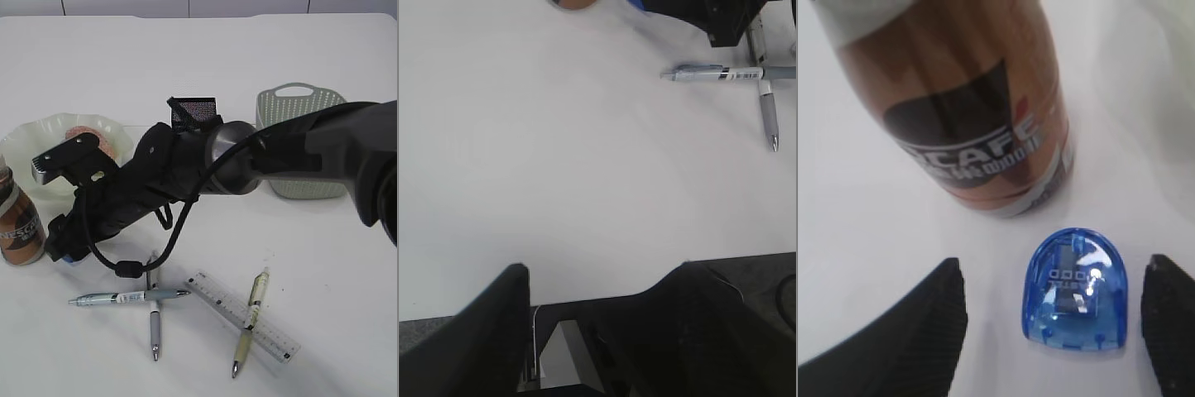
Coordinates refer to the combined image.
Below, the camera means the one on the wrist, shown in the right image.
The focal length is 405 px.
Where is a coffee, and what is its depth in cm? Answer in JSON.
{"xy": [971, 107], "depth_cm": 9.9}
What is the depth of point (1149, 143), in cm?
17.7
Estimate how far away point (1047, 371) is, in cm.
14.7
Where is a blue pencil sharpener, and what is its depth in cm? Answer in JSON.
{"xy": [1075, 290], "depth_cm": 14.1}
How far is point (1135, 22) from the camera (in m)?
0.202
